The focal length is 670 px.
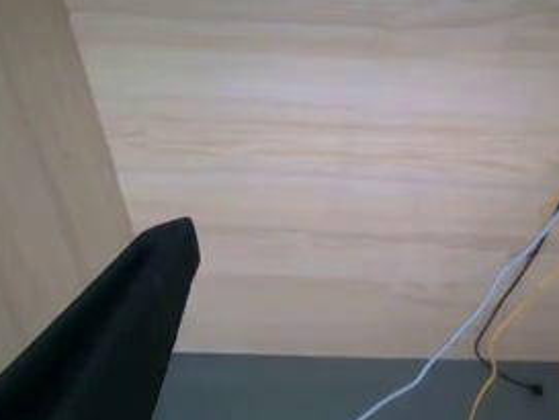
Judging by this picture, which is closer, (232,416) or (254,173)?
(254,173)

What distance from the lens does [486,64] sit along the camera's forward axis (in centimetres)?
86.3

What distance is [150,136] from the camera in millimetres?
1017

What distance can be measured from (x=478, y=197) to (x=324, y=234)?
0.248 meters

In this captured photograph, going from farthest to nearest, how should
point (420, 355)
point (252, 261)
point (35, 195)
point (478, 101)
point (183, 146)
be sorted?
point (420, 355)
point (252, 261)
point (183, 146)
point (478, 101)
point (35, 195)

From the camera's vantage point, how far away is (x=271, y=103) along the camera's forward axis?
95.1 cm

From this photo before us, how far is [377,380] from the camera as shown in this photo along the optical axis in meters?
1.245

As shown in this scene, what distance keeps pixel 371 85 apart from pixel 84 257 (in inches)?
17.02

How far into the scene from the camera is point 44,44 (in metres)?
0.854

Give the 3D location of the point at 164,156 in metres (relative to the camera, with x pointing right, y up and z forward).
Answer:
(-0.155, 0.073, 1.036)

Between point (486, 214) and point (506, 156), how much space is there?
11.1 centimetres

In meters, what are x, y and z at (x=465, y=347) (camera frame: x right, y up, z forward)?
(0.345, -0.254, 1.225)

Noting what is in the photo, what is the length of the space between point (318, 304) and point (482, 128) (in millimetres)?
447

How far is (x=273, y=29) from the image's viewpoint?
2.895 feet

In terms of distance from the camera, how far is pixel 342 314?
1.215 metres

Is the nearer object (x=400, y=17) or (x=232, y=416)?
(x=400, y=17)

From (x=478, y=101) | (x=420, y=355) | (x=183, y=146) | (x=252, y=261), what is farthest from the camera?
(x=420, y=355)

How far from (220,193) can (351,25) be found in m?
0.336

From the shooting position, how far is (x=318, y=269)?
115.0 centimetres

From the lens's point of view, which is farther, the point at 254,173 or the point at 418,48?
the point at 254,173

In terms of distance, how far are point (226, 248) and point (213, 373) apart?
285 mm

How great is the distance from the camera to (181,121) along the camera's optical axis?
0.993 m

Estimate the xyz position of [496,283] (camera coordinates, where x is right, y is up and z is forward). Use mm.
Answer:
(364, -123, 1109)
